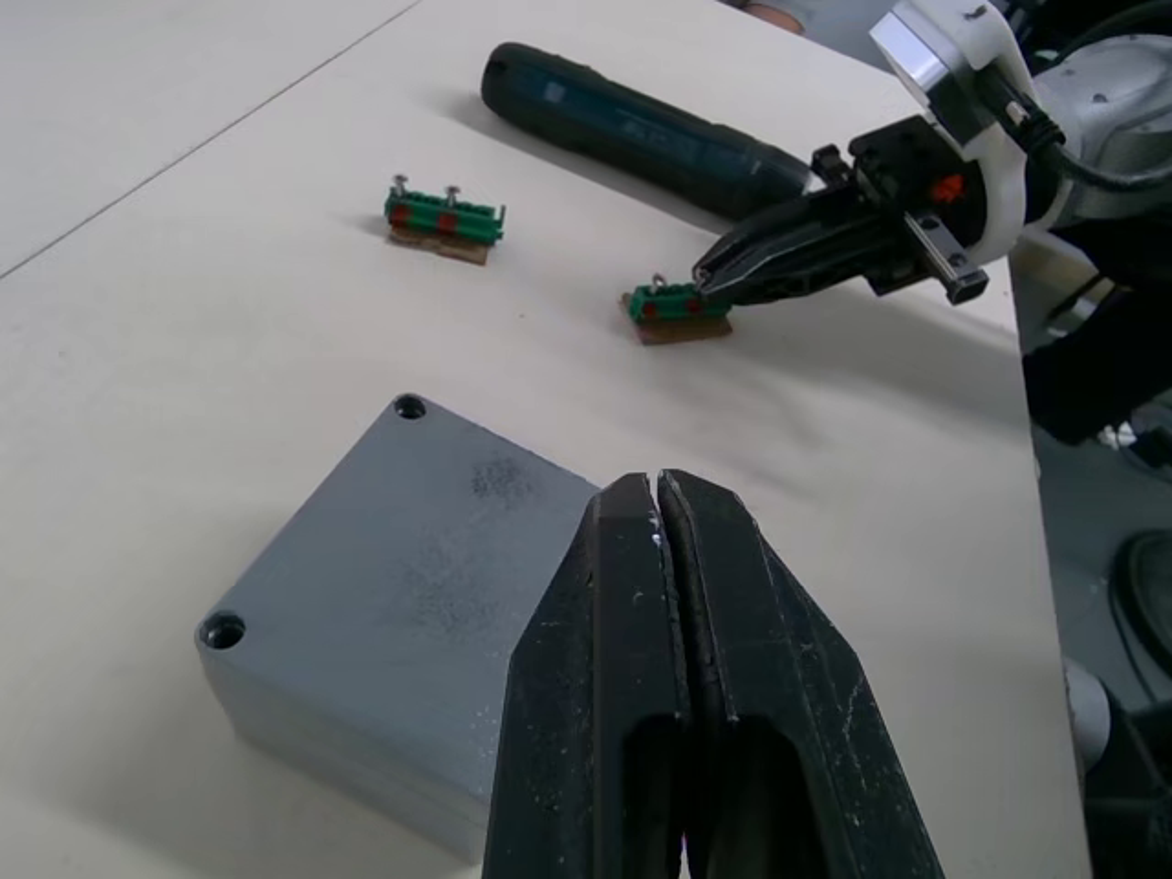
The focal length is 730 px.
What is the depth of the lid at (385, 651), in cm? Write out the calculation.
Real size ≈ 8.9 cm
Edge pixels: (321, 776), (497, 436)
Size in pixels = √((497 − 321)² + (776 − 436)²) = 383 px
Depth = focal length × real size ÷ size in pixels = 730 × 8.9 ÷ 383 = 17.0 cm
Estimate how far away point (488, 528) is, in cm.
16.9
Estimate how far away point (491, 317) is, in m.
0.292
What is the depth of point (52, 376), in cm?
22.4
